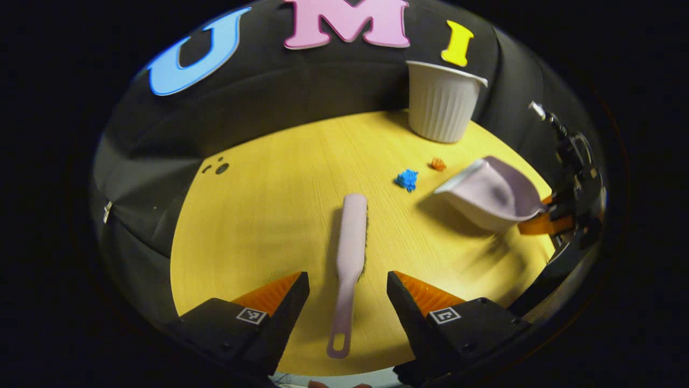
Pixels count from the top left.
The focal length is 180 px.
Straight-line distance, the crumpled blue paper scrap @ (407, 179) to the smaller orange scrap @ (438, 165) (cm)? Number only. 10.6
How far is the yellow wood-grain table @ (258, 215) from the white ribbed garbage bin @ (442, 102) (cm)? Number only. 51.0
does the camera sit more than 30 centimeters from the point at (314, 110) yes
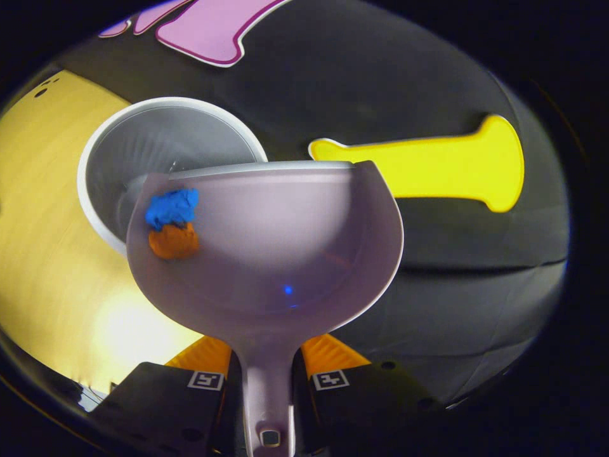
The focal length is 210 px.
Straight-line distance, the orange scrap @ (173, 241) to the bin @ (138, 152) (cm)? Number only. 19.4
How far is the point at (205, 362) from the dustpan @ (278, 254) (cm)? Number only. 11.2
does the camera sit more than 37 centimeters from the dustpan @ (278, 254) no
